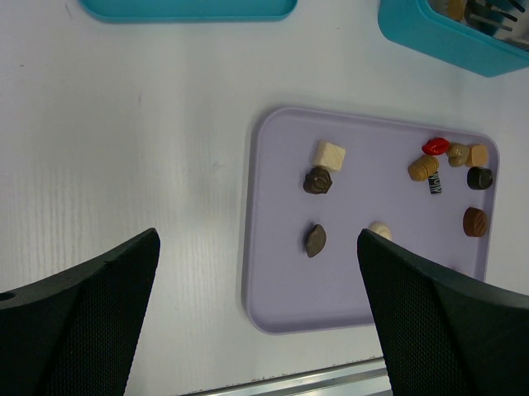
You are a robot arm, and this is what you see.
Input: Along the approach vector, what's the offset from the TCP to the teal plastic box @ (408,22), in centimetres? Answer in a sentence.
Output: The forward offset of the teal plastic box @ (408,22) from the gripper's fingertips along the tool axis is 24.2 centimetres.
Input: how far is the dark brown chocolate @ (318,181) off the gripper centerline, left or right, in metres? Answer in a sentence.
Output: Seen from the wrist camera, the dark brown chocolate @ (318,181) is offset from the fingertips by 0.055 metres to the right.
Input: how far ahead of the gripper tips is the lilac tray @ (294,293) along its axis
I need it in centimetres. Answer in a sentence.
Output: The approach depth from the fingertips to the lilac tray @ (294,293) is about 5.5 centimetres.
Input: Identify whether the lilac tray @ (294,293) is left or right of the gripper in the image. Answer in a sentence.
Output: Aligning the TCP with the lilac tray @ (294,293) requires a shift to the right.
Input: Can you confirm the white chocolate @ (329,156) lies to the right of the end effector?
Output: yes
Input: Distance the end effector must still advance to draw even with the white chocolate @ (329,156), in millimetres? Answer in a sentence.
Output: To be level with the white chocolate @ (329,156), the gripper must still advance 149 millimetres.
